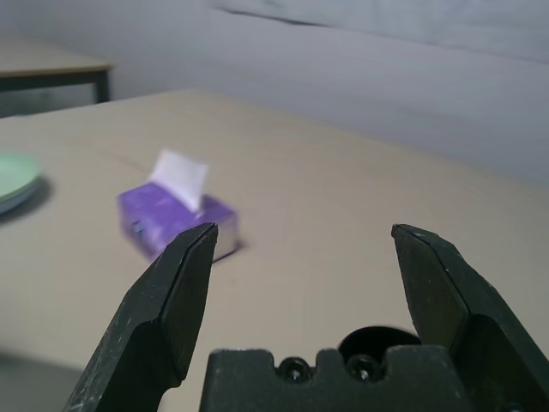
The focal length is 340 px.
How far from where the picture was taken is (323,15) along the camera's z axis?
1225 millimetres

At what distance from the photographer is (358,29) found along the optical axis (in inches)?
47.05

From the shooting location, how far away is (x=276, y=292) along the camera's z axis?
0.40 m

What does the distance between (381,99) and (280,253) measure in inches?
39.33

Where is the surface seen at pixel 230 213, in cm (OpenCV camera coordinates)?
(-4.9, 1.0, 41.4)

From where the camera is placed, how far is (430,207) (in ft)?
2.22

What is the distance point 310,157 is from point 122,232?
494 millimetres

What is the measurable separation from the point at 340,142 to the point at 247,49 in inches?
27.83

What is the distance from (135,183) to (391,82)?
3.331 ft

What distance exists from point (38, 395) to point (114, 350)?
9.13 inches

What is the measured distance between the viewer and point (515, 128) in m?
1.11

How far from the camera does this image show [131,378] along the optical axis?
0.231 feet

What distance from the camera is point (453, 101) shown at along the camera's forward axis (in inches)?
45.61

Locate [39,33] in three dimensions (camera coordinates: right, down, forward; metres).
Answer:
(-1.356, -1.005, 1.960)

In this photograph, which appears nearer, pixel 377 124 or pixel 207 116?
pixel 207 116

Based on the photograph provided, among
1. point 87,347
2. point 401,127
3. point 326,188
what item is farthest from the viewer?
point 401,127

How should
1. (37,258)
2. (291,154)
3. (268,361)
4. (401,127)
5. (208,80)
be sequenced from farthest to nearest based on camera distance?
(208,80) > (401,127) > (291,154) > (37,258) > (268,361)

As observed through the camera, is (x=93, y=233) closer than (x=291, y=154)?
Yes

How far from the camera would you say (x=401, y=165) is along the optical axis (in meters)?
0.88

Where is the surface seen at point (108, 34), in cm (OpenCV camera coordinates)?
(-83.8, -87.9, 173.2)

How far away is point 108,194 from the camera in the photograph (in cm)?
52.3

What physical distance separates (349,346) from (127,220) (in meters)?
0.31

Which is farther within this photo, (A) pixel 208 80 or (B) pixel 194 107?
(A) pixel 208 80
